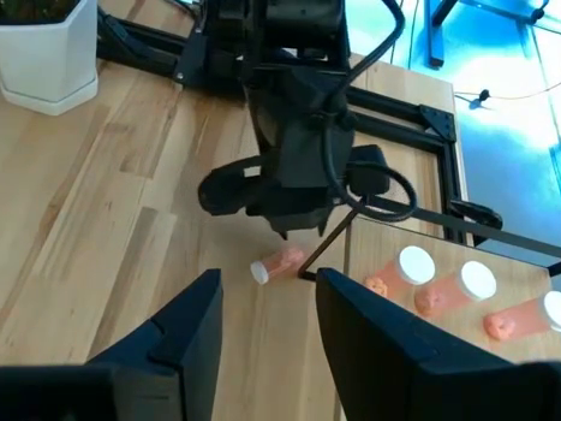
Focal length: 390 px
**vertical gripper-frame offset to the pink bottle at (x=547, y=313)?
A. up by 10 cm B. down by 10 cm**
B. down by 10 cm

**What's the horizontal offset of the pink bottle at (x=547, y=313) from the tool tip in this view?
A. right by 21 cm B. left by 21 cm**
A. right by 21 cm

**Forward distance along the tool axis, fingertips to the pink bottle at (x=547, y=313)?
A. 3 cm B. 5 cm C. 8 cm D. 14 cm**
D. 14 cm

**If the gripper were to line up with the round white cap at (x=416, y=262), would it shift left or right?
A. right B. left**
A. right

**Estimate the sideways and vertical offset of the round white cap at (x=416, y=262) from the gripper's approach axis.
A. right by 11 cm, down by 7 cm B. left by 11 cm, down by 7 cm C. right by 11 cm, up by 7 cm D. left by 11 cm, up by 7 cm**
A. right by 11 cm, down by 7 cm

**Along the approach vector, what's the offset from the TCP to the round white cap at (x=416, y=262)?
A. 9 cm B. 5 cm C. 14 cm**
C. 14 cm

